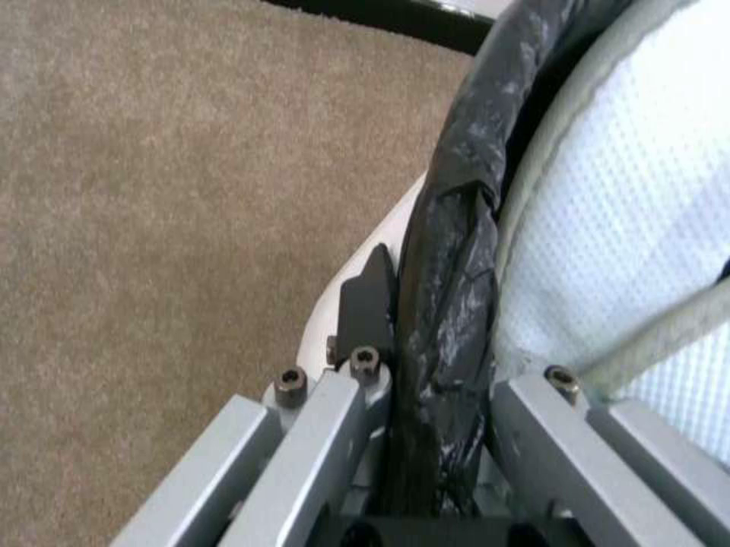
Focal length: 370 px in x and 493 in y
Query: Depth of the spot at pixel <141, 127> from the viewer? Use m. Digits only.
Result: 0.42
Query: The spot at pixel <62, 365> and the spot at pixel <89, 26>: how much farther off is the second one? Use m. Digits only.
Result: 0.10
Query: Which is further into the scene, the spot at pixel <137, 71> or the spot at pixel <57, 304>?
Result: spot at pixel <137, 71>
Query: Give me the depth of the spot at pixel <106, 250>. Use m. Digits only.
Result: 0.38
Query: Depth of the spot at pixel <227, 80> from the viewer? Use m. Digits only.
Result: 0.47
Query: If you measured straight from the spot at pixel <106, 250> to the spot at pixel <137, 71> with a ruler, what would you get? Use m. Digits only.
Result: 0.18
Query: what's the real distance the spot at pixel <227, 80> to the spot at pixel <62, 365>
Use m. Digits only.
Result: 0.30
